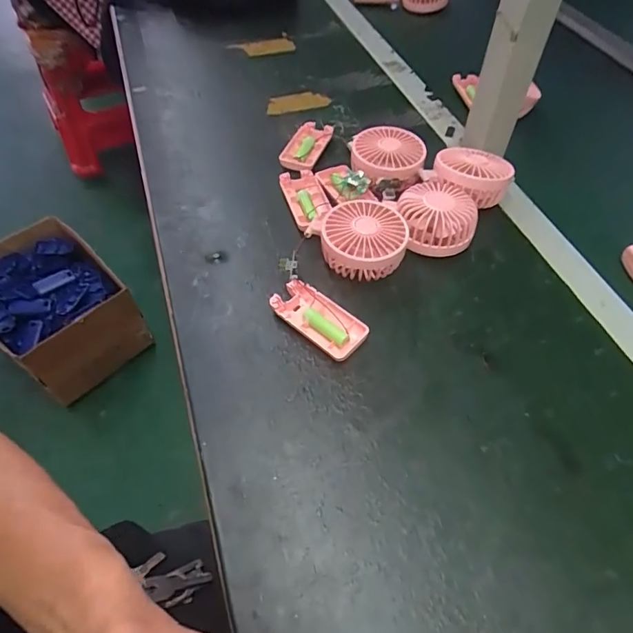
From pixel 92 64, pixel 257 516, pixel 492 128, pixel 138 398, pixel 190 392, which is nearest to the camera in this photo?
pixel 257 516

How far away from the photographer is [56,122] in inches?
62.82

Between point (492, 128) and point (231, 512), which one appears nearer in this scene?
point (231, 512)

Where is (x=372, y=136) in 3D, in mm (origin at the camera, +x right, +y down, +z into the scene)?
(68, -219, 561)

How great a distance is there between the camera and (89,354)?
1.12 meters

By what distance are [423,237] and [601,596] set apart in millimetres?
336

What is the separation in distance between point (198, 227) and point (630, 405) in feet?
1.52

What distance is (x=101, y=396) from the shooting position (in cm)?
118.6

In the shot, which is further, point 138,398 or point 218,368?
point 138,398

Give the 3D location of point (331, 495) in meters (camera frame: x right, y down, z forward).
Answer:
(0.011, 0.138, 0.354)

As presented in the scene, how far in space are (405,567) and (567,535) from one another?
0.410 ft

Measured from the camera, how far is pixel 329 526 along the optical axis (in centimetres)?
34.0

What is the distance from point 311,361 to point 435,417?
0.390ft

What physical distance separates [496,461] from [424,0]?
93.7 centimetres

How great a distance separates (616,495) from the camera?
35.7cm

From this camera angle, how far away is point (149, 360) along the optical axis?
4.121 feet

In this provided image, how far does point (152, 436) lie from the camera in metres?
1.15

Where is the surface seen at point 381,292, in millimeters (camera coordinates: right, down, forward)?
(67, -25, 475)

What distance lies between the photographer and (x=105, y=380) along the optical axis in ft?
3.97

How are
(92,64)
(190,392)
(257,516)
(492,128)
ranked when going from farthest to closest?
(92,64) > (492,128) > (190,392) > (257,516)

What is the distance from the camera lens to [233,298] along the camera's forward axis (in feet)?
1.52

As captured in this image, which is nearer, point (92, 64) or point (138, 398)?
point (138, 398)

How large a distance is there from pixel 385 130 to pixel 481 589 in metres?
0.50
